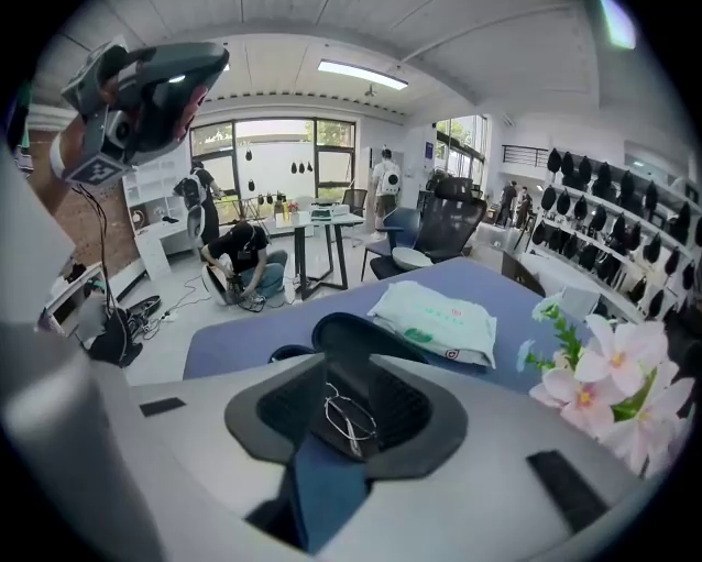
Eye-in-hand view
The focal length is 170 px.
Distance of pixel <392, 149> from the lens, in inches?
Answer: approximately 133.3 in
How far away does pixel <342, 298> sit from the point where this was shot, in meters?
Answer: approximately 0.344 m
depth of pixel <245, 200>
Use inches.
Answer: approximately 119.4 in
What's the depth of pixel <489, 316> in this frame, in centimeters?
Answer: approximately 24.3 cm
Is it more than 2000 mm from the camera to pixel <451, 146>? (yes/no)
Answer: yes
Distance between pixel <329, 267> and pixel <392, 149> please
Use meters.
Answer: approximately 3.506 m
